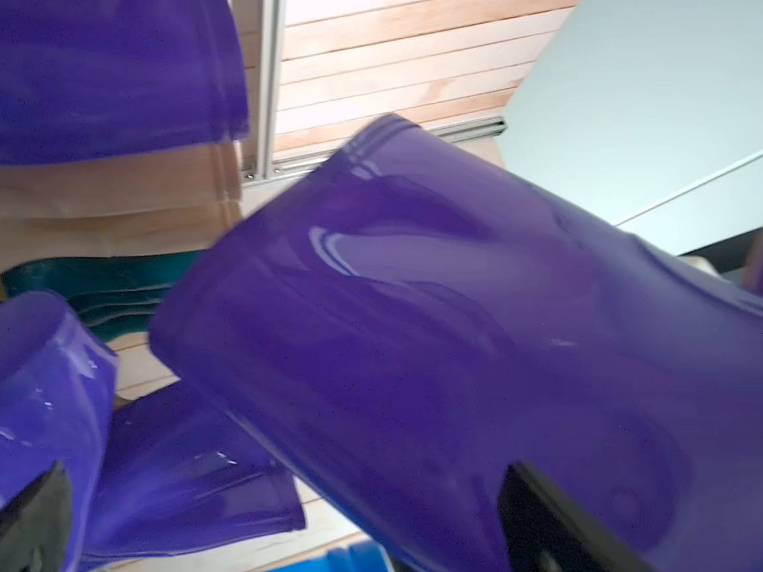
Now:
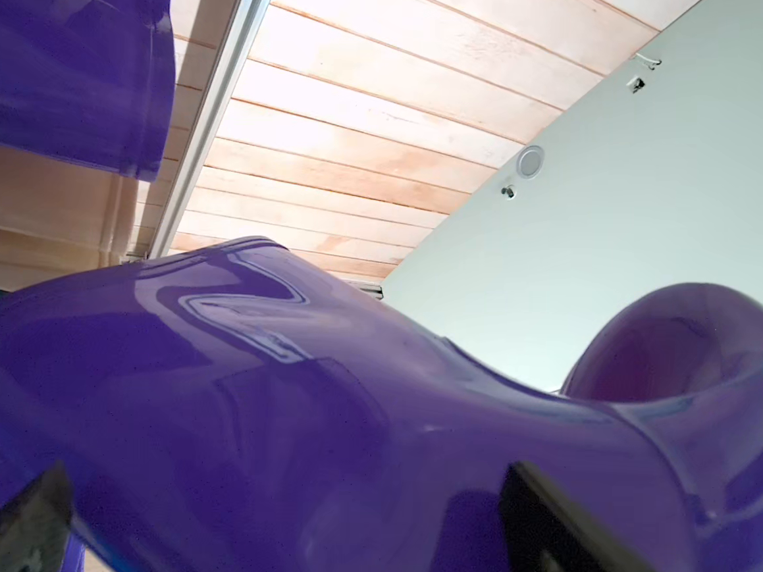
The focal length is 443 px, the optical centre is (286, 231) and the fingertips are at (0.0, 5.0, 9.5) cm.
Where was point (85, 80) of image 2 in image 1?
[155, 69]
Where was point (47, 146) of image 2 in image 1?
[148, 144]
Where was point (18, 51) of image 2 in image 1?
[92, 65]
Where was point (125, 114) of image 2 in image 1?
[201, 81]
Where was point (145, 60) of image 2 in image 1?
[200, 13]
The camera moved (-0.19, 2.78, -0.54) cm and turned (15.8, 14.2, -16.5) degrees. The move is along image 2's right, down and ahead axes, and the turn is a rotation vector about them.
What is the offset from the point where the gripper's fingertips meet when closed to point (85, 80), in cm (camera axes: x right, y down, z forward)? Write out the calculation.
Same point in image 1: (155, 69)
Lens distortion: small
Without the rotation = (155, 69) rotated by (-15.8, -14.2, 16.5) degrees = (77, 142)
Shift in y = 142 - 80 = 62 px
Pixels from centre = 142 - 231 = -89 px
Depth = (focal length · move down - pixels from centre · move ahead) / shift = (443 · 2.78 - (-89) · (-0.54)) / 62 = (1231.54 - 48.06) / 62 = 1183.48 / 62 = 19.1 cm
Right of the camera ≈ -8.6 cm
Down from the camera ≈ -6.1 cm
Offset = (right, down, depth) - fingertips = (-8.6, -6.1, 19.1) - (0.0, 5.0, 9.5) = (-8.6, -11.1, 9.6) cm
Between the fingers? no
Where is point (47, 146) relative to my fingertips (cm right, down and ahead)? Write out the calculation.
Same point in image 1: (148, 144)
Lens distortion: small
Without the rotation = (148, 144) rotated by (-15.8, -14.2, 16.5) degrees = (38, 208)
Shift in y = 208 - 146 = 62 px
Pixels from centre = 208 - 231 = -23 px
Depth = (focal length · move down - pixels from centre · move ahead) / shift = (443 · 2.78 - (-23) · (-0.54)) / 62 = (1231.54 - 12.42) / 62 = 1219.12 / 62 = 19.7 cm
Right of the camera ≈ -10.6 cm
Down from the camera ≈ -3.5 cm
Offset = (right, down, depth) - fingertips = (-10.6, -3.5, 19.7) - (0.0, 5.0, 9.5) = (-10.6, -8.5, 10.2) cm
Between the fingers? no
